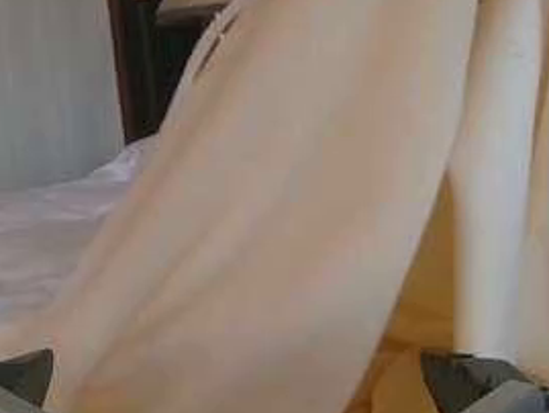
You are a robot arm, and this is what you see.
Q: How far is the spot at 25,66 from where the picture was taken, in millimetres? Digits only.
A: 3706
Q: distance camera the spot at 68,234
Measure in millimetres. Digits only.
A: 992
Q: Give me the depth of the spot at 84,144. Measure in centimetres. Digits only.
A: 391.3
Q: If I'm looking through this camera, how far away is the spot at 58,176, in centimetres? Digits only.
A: 385.3
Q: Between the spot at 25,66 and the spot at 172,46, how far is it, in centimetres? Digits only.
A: 71.8
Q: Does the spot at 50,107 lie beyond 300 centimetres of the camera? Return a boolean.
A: true
